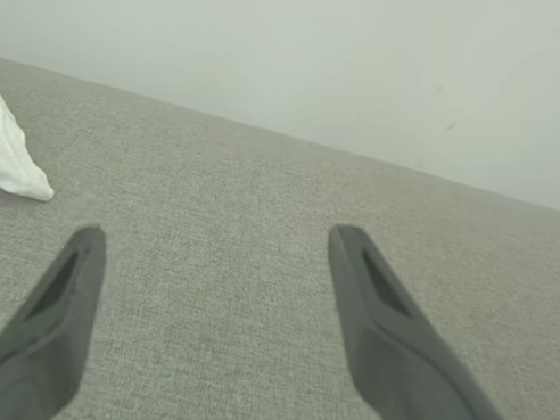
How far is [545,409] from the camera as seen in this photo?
0.28 metres

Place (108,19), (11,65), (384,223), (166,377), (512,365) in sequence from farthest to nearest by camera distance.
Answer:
(108,19) → (11,65) → (384,223) → (512,365) → (166,377)

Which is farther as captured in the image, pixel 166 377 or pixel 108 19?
pixel 108 19

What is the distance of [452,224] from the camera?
0.41 meters

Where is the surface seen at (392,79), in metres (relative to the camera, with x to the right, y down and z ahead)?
(0.123, -0.145, 0.638)

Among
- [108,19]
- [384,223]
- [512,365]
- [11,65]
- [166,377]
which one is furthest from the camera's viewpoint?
[108,19]

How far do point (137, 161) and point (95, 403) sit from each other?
185 mm

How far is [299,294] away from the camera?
28.9 centimetres

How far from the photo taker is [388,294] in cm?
9.2

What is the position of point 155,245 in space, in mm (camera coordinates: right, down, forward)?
(-66, 19, 286)

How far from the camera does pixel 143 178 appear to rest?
0.34 meters

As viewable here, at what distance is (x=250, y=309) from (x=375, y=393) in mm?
186

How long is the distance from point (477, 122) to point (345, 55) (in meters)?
0.17

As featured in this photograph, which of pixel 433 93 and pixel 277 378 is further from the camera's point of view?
pixel 433 93

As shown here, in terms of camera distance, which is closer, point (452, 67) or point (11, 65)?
point (11, 65)

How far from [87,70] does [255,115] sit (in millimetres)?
203

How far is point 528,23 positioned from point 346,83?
0.19 m

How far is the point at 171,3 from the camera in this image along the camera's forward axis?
0.59 meters

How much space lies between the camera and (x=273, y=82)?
2.084 ft

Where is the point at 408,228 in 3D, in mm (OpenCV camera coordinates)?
(85, 13, 387)

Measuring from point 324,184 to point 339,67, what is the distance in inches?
10.45

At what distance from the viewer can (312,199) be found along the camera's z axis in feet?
1.25

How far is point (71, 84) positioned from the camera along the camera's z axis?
0.45 metres
